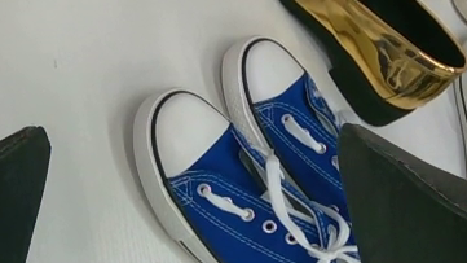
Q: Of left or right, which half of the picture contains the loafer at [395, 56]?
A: right
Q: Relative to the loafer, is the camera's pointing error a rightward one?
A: no
